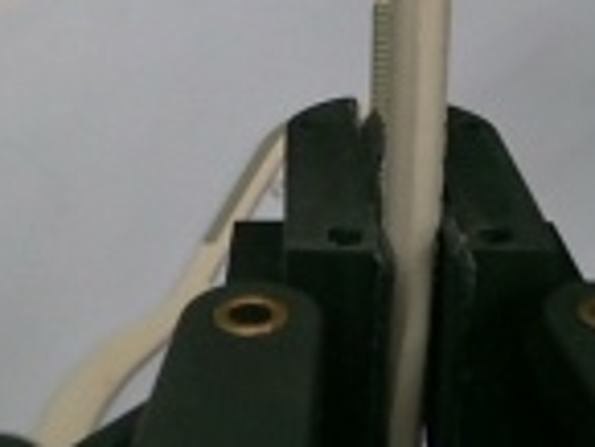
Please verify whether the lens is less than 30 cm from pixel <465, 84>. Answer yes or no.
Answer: No
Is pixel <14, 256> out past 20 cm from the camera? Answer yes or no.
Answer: Yes
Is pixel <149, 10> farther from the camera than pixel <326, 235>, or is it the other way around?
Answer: Pixel <149, 10>
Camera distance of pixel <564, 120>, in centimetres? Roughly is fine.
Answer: Approx. 47 cm
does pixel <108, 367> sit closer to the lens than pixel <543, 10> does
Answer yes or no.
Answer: Yes
